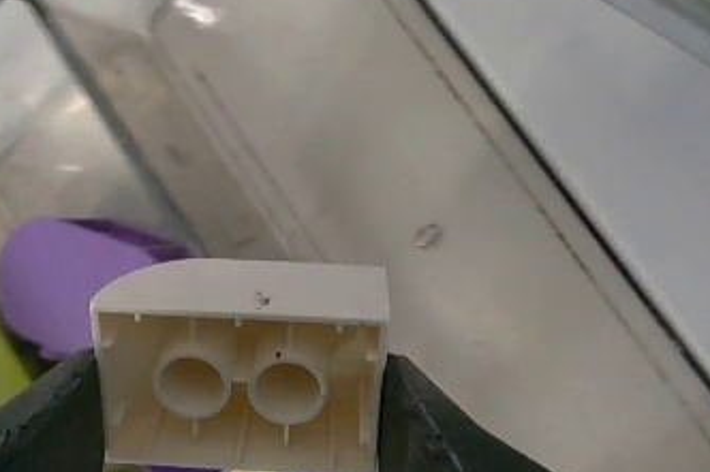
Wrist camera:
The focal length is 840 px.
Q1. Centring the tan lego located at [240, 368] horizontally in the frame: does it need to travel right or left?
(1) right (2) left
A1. (1) right

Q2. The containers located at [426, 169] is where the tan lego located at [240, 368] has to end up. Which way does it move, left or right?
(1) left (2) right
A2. (2) right

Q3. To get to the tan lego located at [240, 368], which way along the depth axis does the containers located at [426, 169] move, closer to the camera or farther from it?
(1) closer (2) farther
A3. (1) closer

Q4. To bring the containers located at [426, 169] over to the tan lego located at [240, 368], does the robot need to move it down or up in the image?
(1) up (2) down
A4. (2) down

